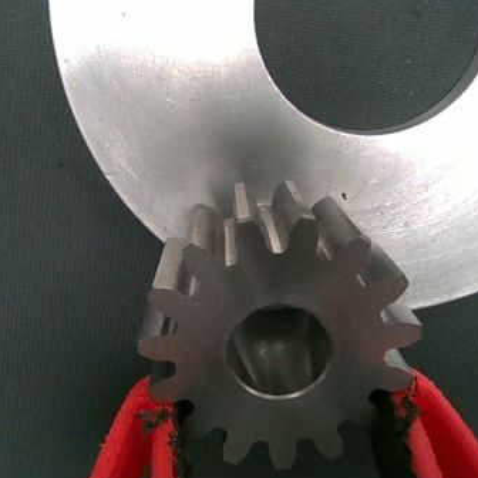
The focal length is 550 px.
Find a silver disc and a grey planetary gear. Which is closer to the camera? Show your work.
Silver disc: pixel (468, 194), depth ≈ 12.2 cm
Grey planetary gear: pixel (275, 329), depth ≈ 8.8 cm
Depths: 8.8 < 12.2
Closer to the camera: grey planetary gear
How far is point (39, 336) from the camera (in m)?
0.142
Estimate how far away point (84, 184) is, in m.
0.129
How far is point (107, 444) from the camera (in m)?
0.076
